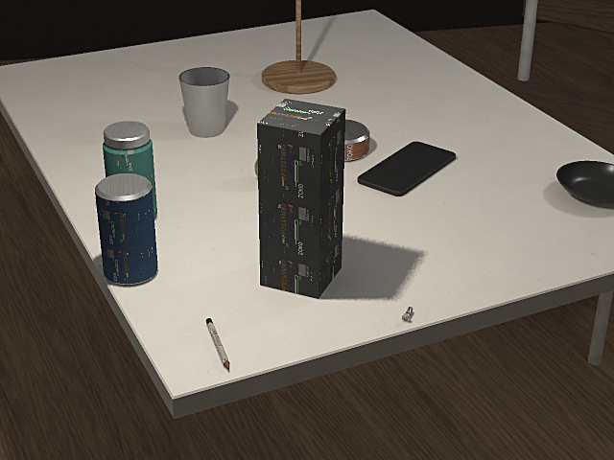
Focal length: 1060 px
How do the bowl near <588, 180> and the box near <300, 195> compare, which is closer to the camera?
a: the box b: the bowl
a
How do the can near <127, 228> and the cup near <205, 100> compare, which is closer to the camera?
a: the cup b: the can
b
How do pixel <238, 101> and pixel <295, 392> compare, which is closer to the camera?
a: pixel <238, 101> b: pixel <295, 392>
a
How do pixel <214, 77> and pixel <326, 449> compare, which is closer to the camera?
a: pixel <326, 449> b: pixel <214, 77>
b
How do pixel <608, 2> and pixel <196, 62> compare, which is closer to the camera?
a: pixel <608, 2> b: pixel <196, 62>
b
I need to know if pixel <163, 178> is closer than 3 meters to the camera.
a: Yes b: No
a
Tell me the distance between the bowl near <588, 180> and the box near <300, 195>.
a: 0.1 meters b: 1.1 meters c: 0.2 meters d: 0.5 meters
d
